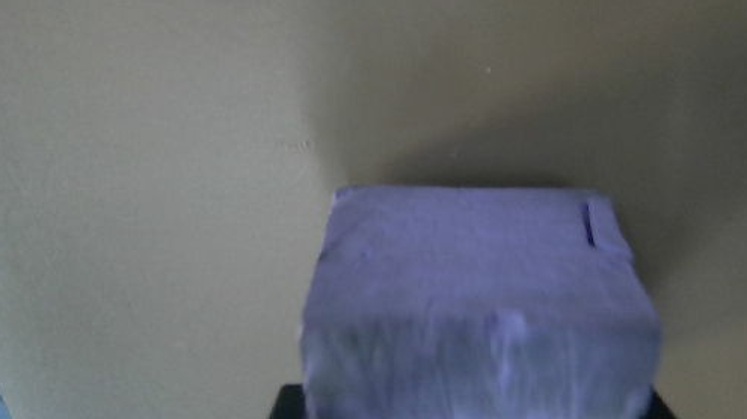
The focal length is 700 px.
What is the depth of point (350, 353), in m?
0.122
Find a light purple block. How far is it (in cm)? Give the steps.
Location: (482, 333)
Edges: (302, 351), (658, 351)
Span in the image = 658 - 302 = 356 px
Physical span ≈ 6.2 cm
Distance = focal length · physical span / span in the image = 700 · 6.2 / 356 = 12.2 cm
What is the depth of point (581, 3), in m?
0.155
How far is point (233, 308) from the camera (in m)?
0.189
